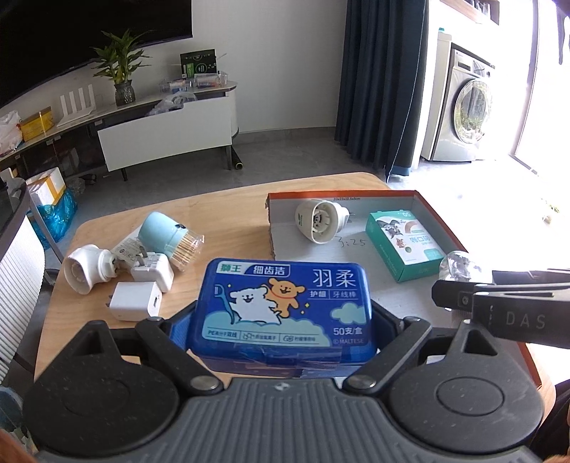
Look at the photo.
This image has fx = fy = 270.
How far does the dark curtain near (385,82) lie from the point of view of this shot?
1.043 m

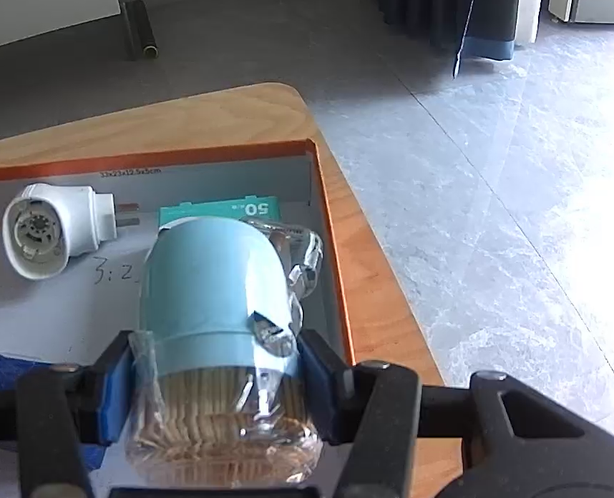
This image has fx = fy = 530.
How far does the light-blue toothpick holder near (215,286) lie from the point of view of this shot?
0.123 m

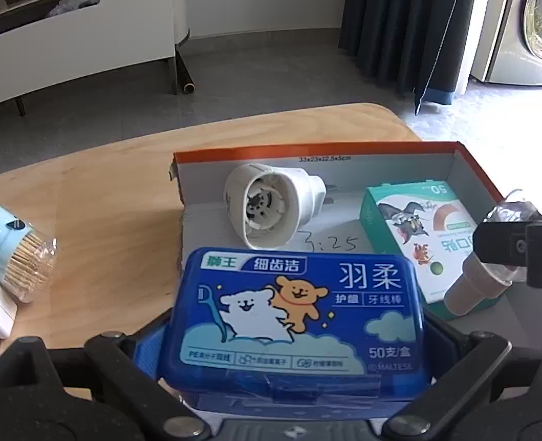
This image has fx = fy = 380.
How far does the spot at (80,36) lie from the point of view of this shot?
0.870 m

